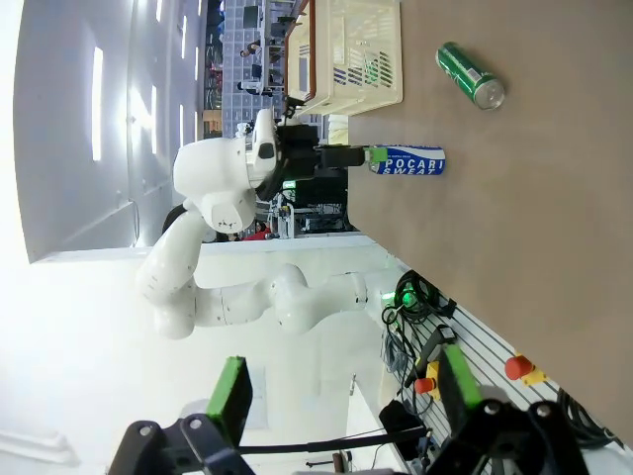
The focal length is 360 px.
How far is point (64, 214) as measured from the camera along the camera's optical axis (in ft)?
6.387

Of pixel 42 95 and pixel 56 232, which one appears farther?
pixel 56 232

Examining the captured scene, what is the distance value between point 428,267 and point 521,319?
0.269m

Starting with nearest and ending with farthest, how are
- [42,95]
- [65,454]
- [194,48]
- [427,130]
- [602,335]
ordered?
1. [602,335]
2. [427,130]
3. [42,95]
4. [65,454]
5. [194,48]

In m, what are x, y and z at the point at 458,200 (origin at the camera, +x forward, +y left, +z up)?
(0.564, -0.238, 0.074)

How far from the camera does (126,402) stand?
5.665ft

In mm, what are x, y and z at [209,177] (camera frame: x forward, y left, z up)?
(535, 167, 104)

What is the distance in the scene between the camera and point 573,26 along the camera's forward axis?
0.270m

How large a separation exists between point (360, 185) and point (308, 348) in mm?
1120

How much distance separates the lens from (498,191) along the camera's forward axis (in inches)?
18.16

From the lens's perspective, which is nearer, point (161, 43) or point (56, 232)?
point (56, 232)

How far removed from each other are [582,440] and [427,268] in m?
0.438

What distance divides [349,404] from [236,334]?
31.90 inches

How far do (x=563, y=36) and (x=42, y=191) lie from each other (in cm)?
238.4

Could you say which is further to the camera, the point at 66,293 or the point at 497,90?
the point at 66,293

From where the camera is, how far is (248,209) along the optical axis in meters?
0.589

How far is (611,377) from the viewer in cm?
26.6

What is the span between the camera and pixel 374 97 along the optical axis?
718 mm

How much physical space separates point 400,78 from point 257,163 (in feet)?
1.324

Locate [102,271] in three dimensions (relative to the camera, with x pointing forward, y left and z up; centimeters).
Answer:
(159.6, 109.1, -13.9)

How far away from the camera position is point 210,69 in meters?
4.406

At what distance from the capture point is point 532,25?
332mm

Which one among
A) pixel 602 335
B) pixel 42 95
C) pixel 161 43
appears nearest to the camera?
pixel 602 335
